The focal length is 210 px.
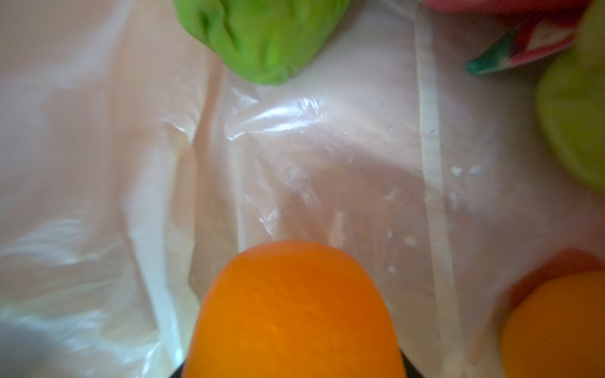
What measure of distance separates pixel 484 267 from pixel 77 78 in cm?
27.3

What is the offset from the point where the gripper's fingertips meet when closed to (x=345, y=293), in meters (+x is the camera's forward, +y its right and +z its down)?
(-0.028, 0.017, -0.018)

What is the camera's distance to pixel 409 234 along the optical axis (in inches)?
4.29

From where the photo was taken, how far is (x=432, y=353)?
0.337 ft

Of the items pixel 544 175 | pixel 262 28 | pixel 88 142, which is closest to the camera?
pixel 262 28

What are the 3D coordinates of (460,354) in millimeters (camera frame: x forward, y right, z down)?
(99, 77, 75)

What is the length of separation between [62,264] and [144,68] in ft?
0.50

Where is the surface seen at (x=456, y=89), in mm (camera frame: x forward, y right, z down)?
(101, 77, -42)

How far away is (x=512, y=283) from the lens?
3.79 inches

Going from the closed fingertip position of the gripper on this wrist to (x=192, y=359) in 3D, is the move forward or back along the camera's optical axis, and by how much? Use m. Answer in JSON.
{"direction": "back", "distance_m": 0.034}

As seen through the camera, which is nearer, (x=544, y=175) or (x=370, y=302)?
(x=370, y=302)

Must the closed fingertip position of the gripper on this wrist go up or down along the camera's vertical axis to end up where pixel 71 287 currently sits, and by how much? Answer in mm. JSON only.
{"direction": "down", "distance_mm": 24}

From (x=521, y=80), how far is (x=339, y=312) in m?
0.12

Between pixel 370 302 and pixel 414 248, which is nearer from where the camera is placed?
pixel 370 302

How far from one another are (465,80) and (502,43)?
0.02 metres

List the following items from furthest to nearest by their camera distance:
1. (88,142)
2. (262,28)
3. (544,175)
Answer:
(88,142)
(544,175)
(262,28)

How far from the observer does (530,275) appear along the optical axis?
95 mm

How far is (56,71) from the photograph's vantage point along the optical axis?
15.6cm

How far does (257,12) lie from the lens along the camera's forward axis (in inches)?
2.70

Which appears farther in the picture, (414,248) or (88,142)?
(88,142)

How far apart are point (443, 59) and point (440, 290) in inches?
4.11

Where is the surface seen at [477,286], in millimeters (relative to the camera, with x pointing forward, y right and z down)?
(99, 86, 45)

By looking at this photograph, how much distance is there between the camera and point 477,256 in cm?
10.1

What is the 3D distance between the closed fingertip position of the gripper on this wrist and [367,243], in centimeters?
4.9

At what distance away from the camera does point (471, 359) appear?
0.319 ft

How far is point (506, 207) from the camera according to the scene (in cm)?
9.8
